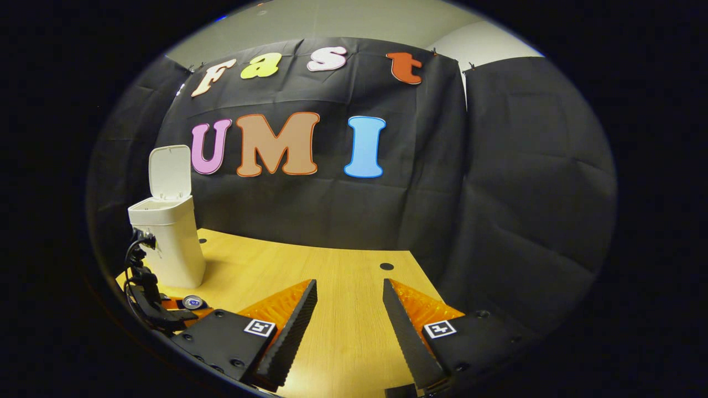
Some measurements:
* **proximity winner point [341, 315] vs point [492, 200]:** point [341, 315]
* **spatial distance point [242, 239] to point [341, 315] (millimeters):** 614
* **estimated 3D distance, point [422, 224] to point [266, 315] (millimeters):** 787
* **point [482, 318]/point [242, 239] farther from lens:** point [242, 239]
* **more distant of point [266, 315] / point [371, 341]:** point [371, 341]
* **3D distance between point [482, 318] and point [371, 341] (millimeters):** 335
